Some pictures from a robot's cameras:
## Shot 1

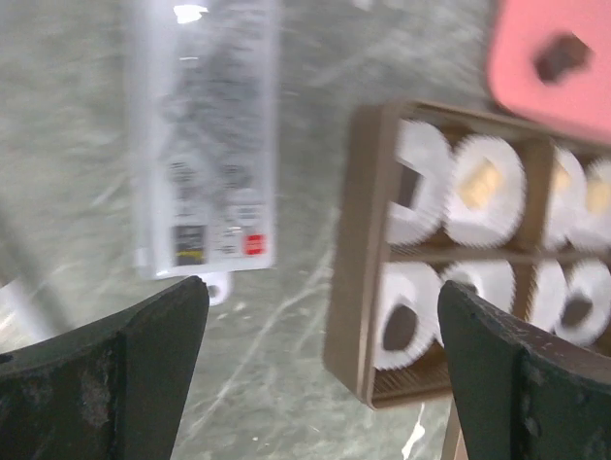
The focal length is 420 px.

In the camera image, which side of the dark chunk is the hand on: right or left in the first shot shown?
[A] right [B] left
B
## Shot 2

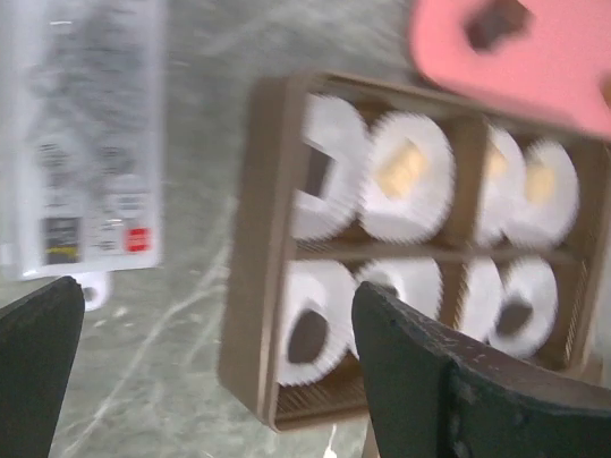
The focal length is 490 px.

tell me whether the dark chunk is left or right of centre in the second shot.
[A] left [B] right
B
